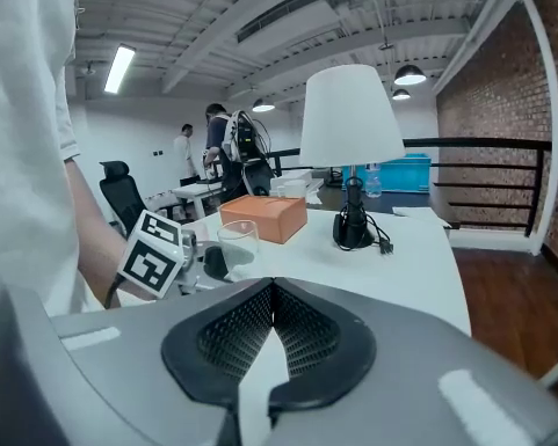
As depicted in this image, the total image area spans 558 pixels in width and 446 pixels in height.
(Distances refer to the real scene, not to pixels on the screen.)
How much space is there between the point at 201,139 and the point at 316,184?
13.490ft

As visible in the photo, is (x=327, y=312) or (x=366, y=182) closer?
(x=327, y=312)

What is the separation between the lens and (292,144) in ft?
17.524

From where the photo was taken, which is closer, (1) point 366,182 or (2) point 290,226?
(2) point 290,226

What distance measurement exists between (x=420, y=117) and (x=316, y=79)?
588.1cm

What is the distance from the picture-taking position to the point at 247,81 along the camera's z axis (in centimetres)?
344.7

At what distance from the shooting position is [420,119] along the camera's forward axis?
12.105 ft

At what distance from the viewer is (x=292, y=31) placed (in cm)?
154.6

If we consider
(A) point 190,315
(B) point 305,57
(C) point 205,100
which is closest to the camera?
(A) point 190,315

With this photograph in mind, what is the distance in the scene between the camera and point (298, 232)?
0.493m

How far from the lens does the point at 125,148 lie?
2656 mm

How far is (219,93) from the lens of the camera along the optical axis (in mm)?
3776

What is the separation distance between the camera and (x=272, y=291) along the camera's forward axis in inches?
4.18

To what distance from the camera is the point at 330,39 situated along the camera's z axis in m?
2.160

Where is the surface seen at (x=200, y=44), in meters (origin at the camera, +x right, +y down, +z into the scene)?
(-1.191, -2.632, 1.656)

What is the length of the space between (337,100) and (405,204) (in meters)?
0.508

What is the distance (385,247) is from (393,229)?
121mm

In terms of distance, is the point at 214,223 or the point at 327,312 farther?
the point at 214,223

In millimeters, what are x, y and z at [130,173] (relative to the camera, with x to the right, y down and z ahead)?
(-3079, -919, 2850)

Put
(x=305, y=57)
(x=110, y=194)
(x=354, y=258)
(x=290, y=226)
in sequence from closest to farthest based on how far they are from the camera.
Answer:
(x=354, y=258)
(x=290, y=226)
(x=110, y=194)
(x=305, y=57)

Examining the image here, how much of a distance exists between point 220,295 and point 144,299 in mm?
228

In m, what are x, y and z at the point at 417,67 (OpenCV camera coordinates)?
(2.080, -2.141, 1.552)

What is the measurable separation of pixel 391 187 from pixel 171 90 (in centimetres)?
465.0
